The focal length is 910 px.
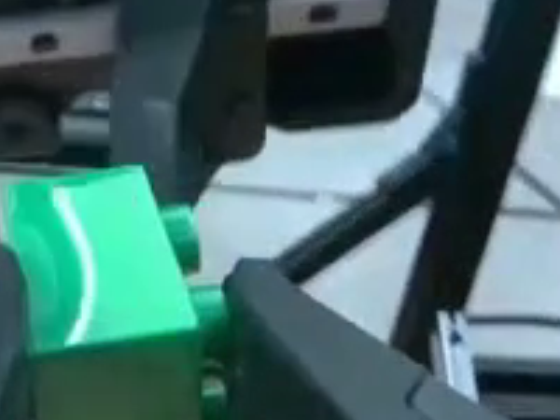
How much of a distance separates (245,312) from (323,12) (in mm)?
116

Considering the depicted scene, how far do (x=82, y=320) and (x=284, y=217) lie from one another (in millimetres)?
2882

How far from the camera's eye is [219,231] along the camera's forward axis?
2.798 metres

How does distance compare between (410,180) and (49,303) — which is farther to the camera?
(410,180)

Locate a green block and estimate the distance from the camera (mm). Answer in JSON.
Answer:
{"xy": [102, 337], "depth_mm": 94}

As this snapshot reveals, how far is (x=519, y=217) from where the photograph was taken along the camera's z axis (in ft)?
11.075

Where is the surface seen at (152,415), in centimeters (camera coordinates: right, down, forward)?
(-1.4, 2.2, 10.0)

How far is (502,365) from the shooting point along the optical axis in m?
0.809

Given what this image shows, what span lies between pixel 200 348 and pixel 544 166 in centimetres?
386.0

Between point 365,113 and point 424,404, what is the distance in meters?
0.148

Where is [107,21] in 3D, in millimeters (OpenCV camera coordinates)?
(-37, -40, 190)

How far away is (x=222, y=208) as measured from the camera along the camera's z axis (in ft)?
9.636

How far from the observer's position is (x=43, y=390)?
0.094 metres

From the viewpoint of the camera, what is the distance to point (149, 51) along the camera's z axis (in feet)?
0.535

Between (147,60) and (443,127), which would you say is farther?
(443,127)

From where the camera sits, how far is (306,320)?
90 millimetres

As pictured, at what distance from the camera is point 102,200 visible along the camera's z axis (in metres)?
0.112

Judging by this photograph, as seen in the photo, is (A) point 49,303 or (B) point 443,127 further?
(B) point 443,127
